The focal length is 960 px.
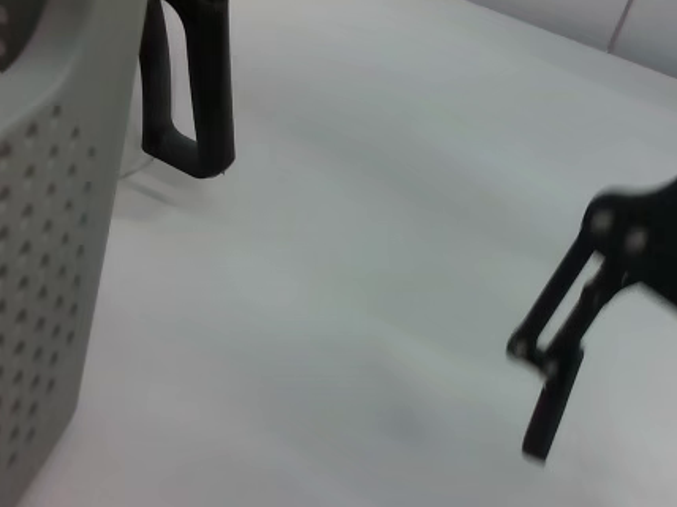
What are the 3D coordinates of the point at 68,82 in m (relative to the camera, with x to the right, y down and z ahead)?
(-0.053, -0.033, 0.193)

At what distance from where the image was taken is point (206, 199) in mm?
450

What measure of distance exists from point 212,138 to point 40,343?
18.0cm

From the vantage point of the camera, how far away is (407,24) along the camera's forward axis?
0.677 meters

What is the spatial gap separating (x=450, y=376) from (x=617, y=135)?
294mm

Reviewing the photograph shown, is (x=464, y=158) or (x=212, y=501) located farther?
(x=464, y=158)

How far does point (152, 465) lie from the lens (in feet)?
1.053

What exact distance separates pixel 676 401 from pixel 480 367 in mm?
91

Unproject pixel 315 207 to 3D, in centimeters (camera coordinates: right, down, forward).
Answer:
(-1.1, -2.2, 46.8)

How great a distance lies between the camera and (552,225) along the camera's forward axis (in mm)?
510

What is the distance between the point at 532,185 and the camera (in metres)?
0.539

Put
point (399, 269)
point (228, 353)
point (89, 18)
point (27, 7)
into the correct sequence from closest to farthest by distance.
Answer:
point (89, 18) < point (27, 7) < point (228, 353) < point (399, 269)

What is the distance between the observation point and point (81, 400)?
1.103 ft

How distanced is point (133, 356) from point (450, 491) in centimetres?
12.6

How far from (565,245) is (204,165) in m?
0.194

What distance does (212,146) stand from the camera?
416mm

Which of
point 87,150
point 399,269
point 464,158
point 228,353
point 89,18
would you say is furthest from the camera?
point 464,158

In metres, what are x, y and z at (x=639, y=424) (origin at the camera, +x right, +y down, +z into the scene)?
(0.126, 0.072, 0.399)

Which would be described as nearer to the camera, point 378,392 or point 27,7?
point 27,7

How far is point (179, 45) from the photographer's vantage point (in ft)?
1.784

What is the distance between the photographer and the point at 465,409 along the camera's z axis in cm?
37.9

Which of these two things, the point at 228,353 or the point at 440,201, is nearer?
the point at 228,353
